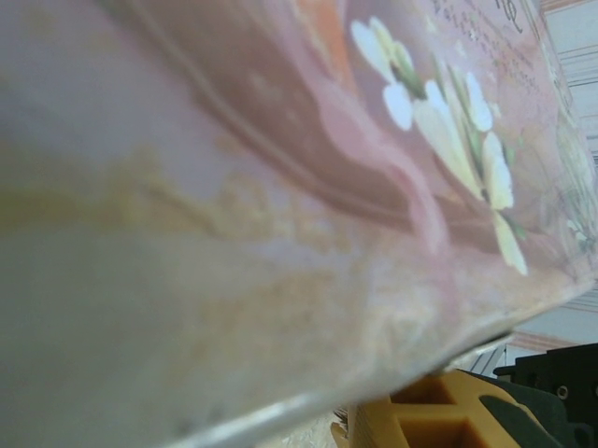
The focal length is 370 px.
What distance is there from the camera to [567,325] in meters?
0.587

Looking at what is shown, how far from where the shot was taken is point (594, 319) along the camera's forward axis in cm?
56.2

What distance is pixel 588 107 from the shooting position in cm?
50.6

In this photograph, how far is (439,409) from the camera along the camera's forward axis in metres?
0.059

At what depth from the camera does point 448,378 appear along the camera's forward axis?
69 millimetres

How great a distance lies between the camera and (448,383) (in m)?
0.066

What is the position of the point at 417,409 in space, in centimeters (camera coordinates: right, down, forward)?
(2.0, 3.0, 5.9)

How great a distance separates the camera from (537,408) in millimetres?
122

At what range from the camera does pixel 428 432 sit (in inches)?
2.27

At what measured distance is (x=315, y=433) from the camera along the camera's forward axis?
0.801ft
